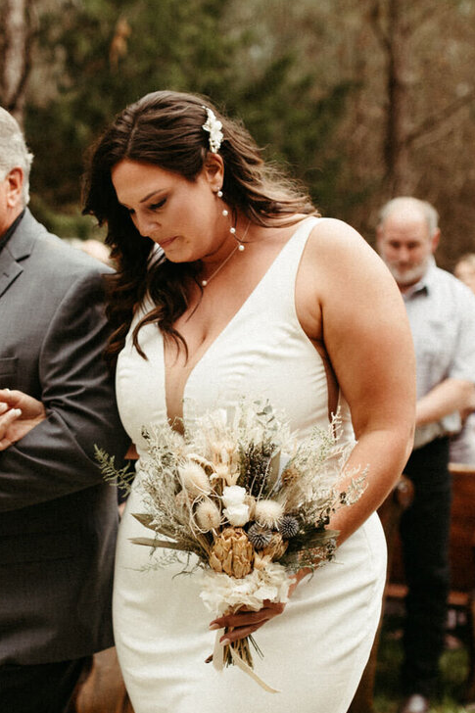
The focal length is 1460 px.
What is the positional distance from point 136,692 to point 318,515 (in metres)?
0.73

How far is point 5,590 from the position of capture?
3243 millimetres

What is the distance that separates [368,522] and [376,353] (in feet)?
1.29

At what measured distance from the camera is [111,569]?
3.46 m

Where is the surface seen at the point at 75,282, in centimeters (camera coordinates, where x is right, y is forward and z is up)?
(-37, 332, 17)

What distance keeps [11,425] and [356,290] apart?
80 centimetres

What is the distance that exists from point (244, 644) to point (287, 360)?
0.61 m

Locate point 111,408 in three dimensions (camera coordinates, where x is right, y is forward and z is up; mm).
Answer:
(-284, 3273, -118)

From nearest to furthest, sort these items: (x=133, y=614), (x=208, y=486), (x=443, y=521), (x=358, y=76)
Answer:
(x=208, y=486), (x=133, y=614), (x=443, y=521), (x=358, y=76)

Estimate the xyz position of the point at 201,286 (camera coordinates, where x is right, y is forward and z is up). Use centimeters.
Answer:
(-8, 319, 15)

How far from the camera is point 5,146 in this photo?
336 cm

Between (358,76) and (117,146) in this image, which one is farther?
(358,76)

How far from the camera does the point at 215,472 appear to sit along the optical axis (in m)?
2.65

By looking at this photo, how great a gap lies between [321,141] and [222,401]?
15.5 meters

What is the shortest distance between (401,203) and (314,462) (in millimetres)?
4398

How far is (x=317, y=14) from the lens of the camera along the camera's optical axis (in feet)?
90.3

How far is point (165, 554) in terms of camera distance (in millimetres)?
2980

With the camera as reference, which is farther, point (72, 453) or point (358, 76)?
point (358, 76)

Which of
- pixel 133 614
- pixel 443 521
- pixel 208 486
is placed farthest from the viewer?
pixel 443 521

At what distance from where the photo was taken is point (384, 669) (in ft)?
27.0

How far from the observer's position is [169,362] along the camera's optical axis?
311 centimetres

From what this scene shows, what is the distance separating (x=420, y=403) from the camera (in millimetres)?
6707

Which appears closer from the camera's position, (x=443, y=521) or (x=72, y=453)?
(x=72, y=453)
